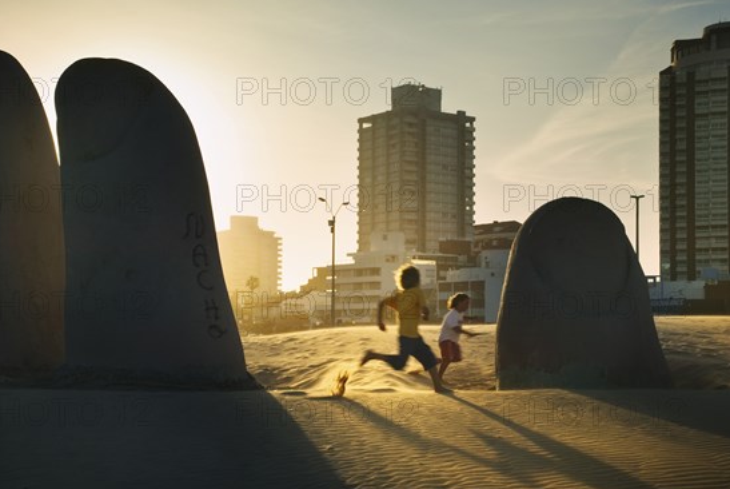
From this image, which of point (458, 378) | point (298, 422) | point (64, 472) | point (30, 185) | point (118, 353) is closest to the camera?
point (64, 472)

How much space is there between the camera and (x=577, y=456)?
24.5ft

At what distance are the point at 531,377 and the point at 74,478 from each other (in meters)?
8.10

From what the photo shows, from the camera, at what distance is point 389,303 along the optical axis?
10.6 metres

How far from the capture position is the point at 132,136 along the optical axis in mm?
11672

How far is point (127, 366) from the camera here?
438 inches

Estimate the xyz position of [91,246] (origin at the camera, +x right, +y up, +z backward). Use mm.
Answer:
(-3795, -28, -11518)

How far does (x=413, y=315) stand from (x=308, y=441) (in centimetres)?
310

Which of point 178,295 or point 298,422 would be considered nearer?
point 298,422

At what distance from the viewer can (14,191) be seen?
42.8 feet

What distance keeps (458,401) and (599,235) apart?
4.67 meters

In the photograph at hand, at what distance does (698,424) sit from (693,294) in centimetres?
6524

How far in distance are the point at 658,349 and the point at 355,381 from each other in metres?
5.07

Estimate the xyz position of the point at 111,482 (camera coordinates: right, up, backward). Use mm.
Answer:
(-1925, -1808, -6321)

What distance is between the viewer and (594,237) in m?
13.5

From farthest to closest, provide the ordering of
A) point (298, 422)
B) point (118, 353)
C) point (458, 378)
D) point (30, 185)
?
point (458, 378) > point (30, 185) > point (118, 353) > point (298, 422)

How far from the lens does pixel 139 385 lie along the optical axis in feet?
35.8

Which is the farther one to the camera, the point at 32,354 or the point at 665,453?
the point at 32,354

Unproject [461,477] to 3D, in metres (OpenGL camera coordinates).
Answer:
(0.77, -1.87, -6.68)

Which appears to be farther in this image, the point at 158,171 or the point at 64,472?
the point at 158,171

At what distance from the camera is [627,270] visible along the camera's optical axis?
1347 cm

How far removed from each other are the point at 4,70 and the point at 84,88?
2334 mm

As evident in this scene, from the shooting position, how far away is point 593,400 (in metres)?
10.4
